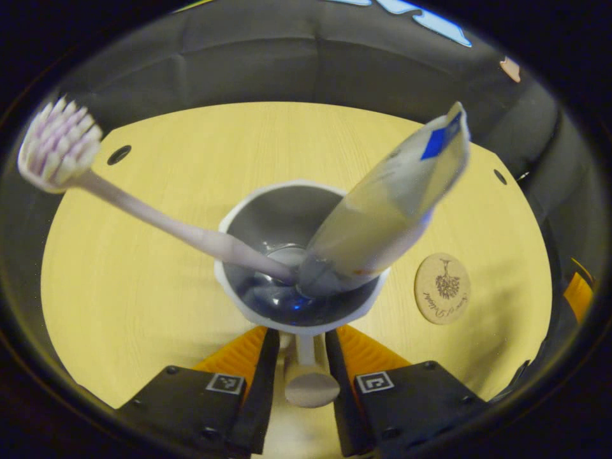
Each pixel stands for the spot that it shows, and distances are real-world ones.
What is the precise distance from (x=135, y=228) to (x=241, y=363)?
227mm

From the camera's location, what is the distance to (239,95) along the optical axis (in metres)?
0.386

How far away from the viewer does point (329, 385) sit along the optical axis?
6.5 cm

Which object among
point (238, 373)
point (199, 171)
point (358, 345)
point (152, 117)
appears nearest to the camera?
point (238, 373)

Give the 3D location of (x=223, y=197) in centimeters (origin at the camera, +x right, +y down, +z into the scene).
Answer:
(-9.8, -4.4, 22.6)

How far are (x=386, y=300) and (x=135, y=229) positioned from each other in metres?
0.309

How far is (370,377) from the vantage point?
6.5 cm

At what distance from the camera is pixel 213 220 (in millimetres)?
211

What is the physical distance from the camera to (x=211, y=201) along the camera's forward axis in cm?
22.2

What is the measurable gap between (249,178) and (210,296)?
0.165 m

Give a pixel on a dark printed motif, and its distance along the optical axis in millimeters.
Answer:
(443,288), 192 millimeters

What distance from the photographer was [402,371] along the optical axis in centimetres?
6.3

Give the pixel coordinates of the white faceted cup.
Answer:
(244, 299)

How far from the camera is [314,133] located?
0.304 metres

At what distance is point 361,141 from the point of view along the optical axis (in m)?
0.308

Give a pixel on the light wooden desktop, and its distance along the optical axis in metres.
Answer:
[142, 306], 0.152 metres

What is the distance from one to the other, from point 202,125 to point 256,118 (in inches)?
4.09

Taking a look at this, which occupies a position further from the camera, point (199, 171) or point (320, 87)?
point (320, 87)

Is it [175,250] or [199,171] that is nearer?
[175,250]

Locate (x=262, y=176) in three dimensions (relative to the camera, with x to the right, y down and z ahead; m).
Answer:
(-0.054, -0.077, 0.247)

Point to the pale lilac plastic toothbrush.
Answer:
[142,210]
